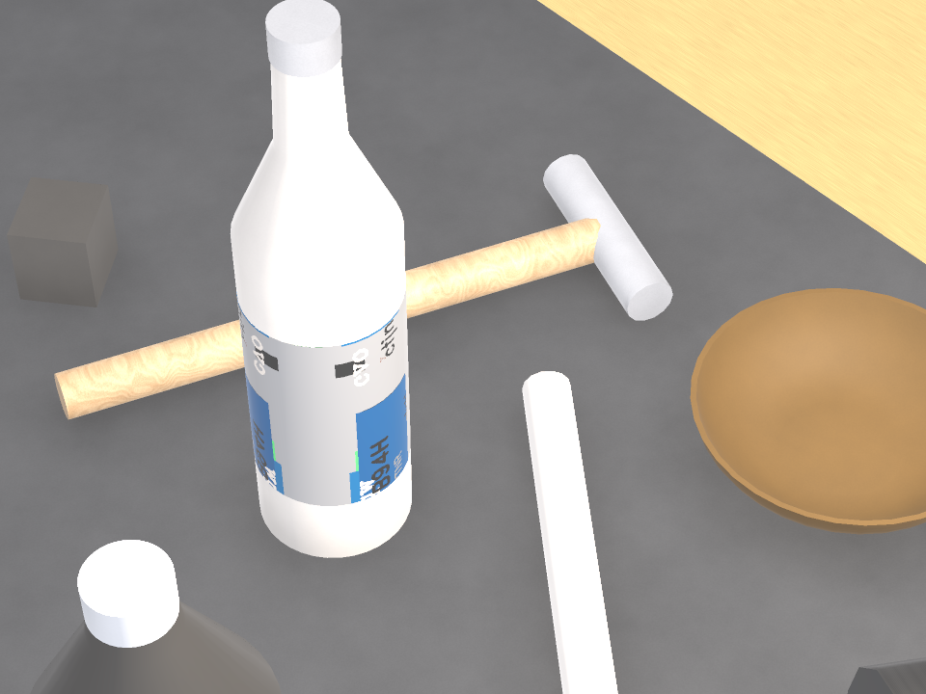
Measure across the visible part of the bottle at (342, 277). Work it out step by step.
Real span ≈ 7.4 cm
Edge pixels: (235, 281), (405, 275)
Span in the image = √((405 − 235)² + (281 − 275)²) = 170 px
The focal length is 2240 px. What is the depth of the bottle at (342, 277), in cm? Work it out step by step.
Distance from the camera = focal length × real span / span in the image = 2240 × 7.4 / 170 = 97.5 cm
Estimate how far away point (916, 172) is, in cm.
225.1
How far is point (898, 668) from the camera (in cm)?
84.6
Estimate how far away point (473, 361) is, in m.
1.177
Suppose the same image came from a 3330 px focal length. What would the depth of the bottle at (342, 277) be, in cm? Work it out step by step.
Distance from the camera = focal length × real span / span in the image = 3330 × 7.4 / 170 = 145.0 cm
